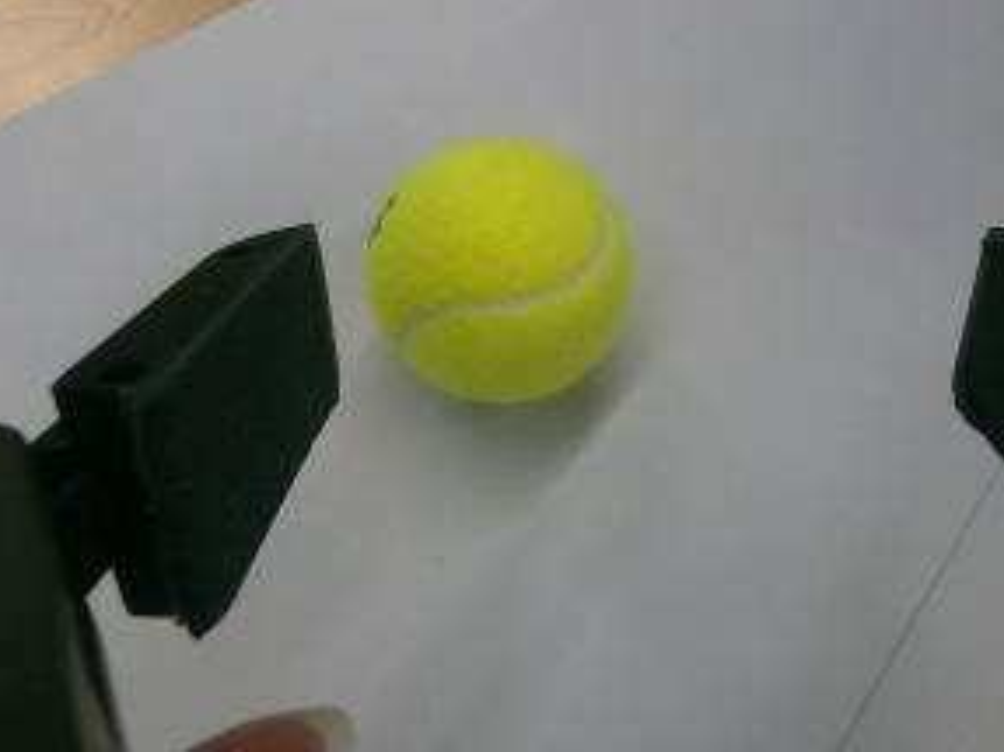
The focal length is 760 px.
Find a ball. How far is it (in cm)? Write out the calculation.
Location: (498, 267)
Edge pixels: (365, 271), (631, 271)
Size in the image = 631 - 365 = 266 px
Physical size: about 6.2 cm
Depth = focal length * physical size / size in the image = 760 * 6.2 / 266 = 17.7 cm
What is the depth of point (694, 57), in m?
0.29
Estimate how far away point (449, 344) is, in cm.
17.0
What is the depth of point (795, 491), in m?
0.21
